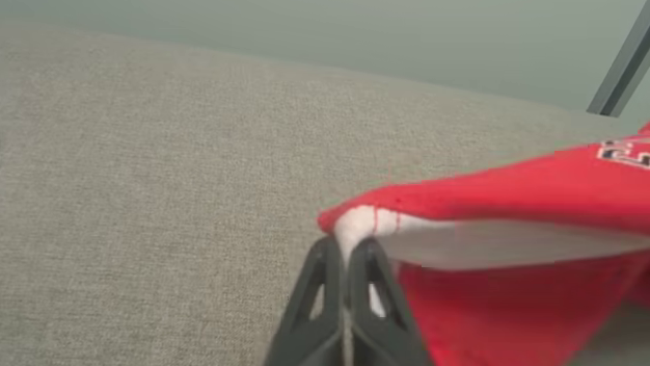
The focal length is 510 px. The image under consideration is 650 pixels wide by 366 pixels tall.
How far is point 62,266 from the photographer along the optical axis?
19.7 cm

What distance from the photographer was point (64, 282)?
19.2 cm

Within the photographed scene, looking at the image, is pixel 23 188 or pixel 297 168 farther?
pixel 297 168

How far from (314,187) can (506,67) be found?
0.60 m

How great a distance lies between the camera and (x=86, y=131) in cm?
27.2

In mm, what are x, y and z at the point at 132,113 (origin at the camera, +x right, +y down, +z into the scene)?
(-108, -39, 296)

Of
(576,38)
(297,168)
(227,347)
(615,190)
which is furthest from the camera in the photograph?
(576,38)

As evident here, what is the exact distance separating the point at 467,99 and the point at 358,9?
33.4 cm

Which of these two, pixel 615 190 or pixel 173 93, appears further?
pixel 173 93

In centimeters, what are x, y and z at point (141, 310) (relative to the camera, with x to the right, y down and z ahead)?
(-6.7, 4.7, 18.8)

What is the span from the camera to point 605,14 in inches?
28.70

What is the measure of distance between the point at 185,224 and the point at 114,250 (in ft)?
0.10

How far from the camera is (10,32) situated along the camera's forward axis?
1.198 feet

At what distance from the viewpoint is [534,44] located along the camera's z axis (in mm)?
748

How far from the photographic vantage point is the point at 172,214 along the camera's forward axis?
0.23 metres

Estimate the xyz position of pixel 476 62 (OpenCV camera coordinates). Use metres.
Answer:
(0.225, -0.179, 0.760)

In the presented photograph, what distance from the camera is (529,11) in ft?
2.36

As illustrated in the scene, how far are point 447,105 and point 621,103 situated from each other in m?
0.58

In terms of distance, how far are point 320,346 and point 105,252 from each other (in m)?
0.16

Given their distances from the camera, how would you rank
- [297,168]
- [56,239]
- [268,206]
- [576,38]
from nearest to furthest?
1. [56,239]
2. [268,206]
3. [297,168]
4. [576,38]

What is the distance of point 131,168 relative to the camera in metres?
0.25

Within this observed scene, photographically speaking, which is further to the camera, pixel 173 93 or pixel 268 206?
pixel 173 93

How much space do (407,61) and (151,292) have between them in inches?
24.66
